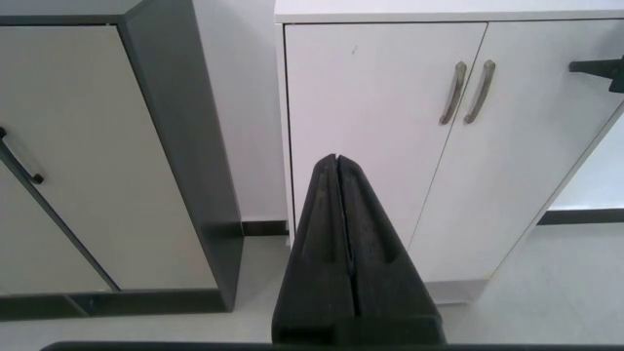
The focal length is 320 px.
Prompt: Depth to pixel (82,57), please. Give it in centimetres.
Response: 39.5cm

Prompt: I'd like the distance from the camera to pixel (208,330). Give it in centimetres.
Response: 86.1cm

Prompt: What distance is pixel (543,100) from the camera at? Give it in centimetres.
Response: 47.4cm

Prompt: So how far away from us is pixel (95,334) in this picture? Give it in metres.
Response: 0.832m

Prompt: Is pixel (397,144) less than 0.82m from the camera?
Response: Yes

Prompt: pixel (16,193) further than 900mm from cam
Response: No

